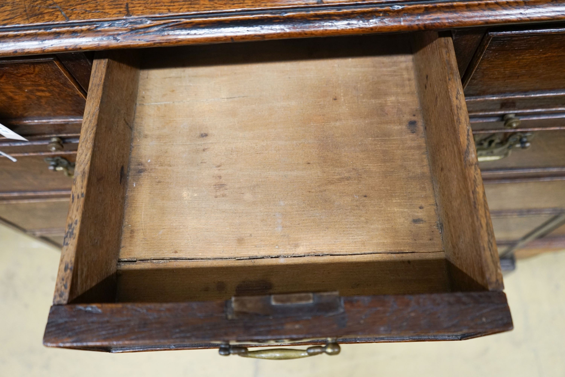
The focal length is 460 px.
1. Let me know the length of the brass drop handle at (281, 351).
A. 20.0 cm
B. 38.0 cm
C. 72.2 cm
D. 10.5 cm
D
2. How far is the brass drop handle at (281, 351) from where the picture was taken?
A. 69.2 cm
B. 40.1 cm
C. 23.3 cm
B
